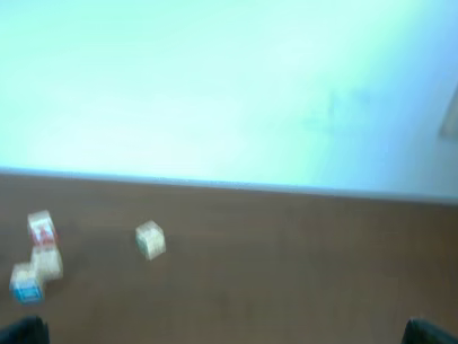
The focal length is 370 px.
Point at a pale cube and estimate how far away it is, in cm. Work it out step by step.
Position in the image: (149, 232)
Opposite edges: (139, 246), (163, 234)
Size in pixels = √((163 - 139)² + (246 - 234)²) = 27 px
Physical size ≈ 4.0 cm
Depth = focal length × physical size / size in pixels = 370 × 4.0 / 27 = 54.8 cm
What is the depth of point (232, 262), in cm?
54.7
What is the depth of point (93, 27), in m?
0.548
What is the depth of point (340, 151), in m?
0.645
